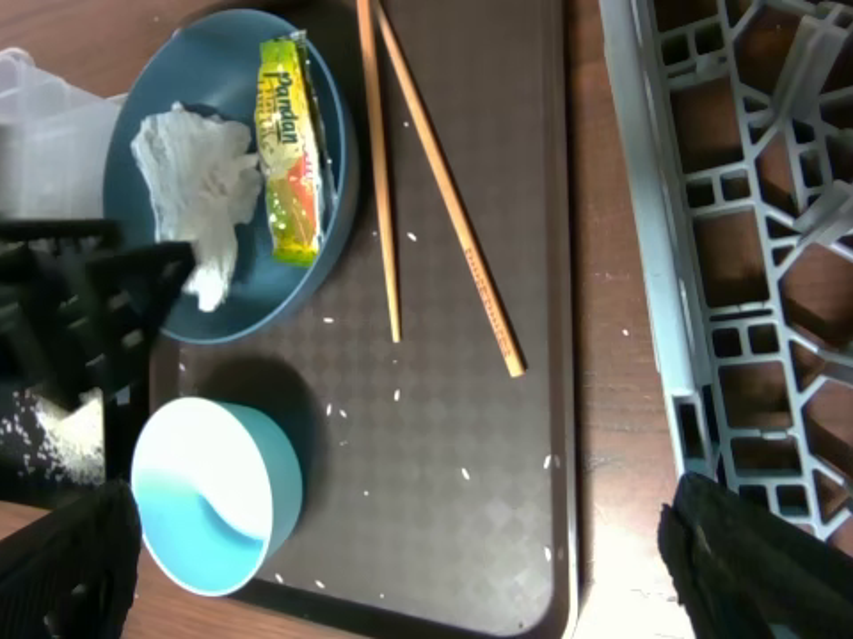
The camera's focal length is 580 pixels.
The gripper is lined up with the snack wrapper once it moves 6.4 centimetres left and 4.4 centimetres up.
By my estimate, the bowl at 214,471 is 39.9 centimetres from the camera.
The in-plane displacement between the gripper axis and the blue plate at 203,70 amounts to 12.8 centimetres left and 6.2 centimetres up.
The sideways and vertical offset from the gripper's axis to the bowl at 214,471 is 12.5 centimetres left and 19.2 centimetres down.
